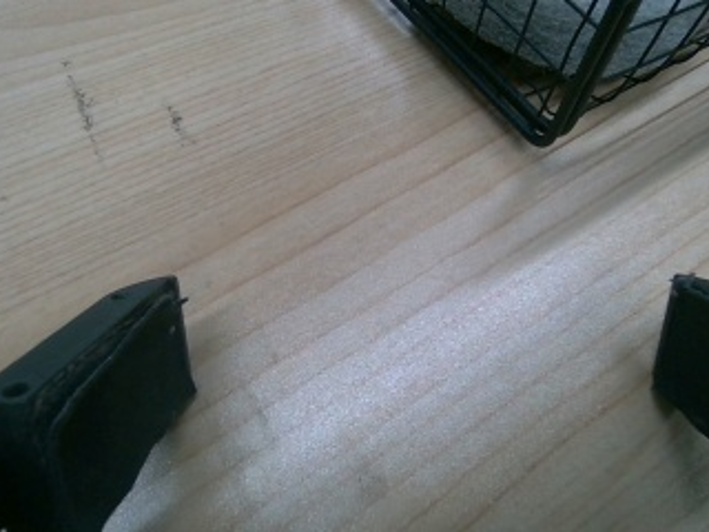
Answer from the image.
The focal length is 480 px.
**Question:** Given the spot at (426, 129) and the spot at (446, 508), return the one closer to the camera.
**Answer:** spot at (446, 508)

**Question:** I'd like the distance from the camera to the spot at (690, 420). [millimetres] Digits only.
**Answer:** 84

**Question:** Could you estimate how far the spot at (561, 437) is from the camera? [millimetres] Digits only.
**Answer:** 92

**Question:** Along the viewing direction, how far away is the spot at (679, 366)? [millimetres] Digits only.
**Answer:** 79

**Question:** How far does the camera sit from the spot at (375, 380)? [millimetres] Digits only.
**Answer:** 98

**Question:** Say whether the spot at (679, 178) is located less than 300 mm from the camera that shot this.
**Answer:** Yes

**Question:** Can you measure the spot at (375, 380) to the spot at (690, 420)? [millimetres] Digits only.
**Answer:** 58

